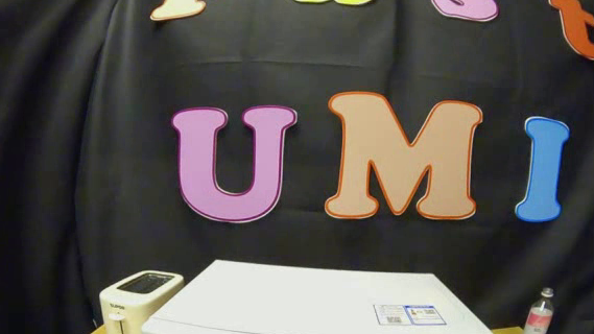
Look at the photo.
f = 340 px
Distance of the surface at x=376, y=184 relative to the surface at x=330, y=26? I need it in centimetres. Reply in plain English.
The actual distance between the surface at x=330, y=26 and the surface at x=376, y=184 is close to 44.2 cm.
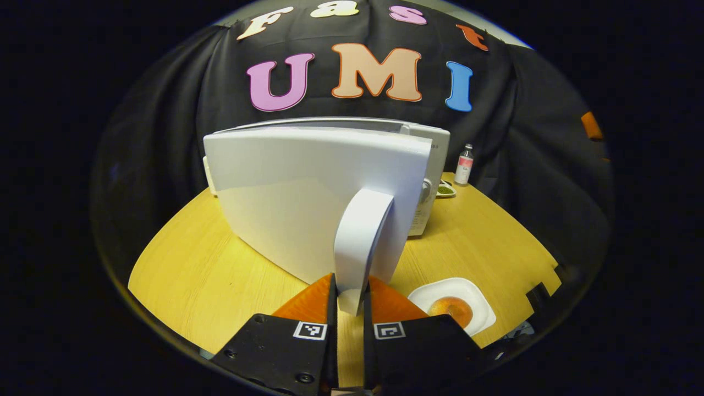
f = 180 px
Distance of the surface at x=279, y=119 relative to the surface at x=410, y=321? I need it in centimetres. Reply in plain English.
The actual distance between the surface at x=410, y=321 and the surface at x=279, y=119 is close to 75.1 cm.
